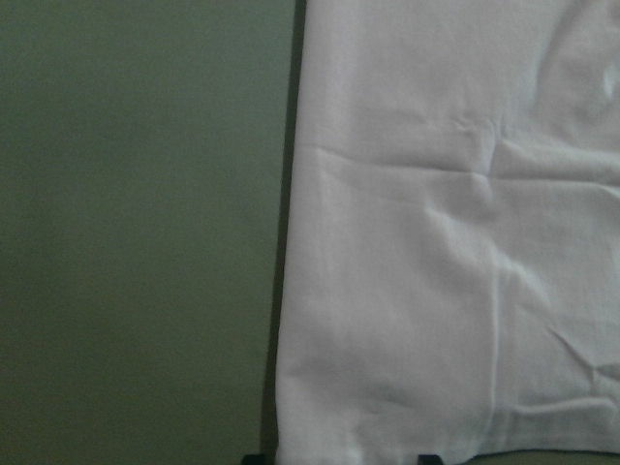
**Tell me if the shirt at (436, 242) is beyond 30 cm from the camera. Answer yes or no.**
No

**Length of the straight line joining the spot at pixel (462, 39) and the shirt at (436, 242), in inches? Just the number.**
3.5

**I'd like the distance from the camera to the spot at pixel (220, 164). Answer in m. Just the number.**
0.164

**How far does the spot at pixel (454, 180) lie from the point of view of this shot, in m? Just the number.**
0.176

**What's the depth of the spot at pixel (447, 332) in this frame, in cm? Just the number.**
16.5

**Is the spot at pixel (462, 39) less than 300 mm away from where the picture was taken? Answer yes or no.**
Yes

